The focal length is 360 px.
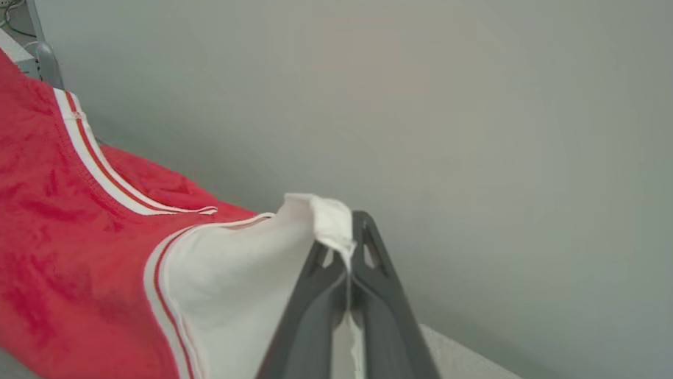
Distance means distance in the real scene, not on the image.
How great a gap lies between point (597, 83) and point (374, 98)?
0.628 ft

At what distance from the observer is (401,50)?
33.5cm

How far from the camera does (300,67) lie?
15.68 inches

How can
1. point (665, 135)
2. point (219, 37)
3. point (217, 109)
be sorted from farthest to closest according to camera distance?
point (217, 109) > point (219, 37) > point (665, 135)

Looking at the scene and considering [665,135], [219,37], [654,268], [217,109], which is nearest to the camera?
[665,135]

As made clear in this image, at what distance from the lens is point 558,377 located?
45.7 centimetres

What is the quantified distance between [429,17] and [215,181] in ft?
1.38

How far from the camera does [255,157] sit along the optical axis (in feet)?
1.69

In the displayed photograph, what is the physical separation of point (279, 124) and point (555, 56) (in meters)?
0.30

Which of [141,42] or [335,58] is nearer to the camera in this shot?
[335,58]

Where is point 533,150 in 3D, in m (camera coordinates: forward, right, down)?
(0.326, 0.179, -0.035)

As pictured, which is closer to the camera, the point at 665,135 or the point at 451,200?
the point at 665,135

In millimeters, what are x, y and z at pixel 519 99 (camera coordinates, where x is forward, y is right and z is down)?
(309, 157, -77)

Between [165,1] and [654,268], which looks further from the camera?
[165,1]

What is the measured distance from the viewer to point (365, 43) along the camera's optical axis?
348 mm

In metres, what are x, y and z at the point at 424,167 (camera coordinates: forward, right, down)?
(0.391, 0.096, -0.024)

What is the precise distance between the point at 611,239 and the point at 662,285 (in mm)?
67

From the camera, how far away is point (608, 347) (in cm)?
39.9

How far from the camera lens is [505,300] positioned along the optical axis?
0.43 m

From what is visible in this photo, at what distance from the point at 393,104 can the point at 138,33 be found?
1.269ft

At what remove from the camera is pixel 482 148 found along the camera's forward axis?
0.35 metres

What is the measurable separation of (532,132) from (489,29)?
0.10 metres

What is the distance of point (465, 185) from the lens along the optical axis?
37.8 centimetres
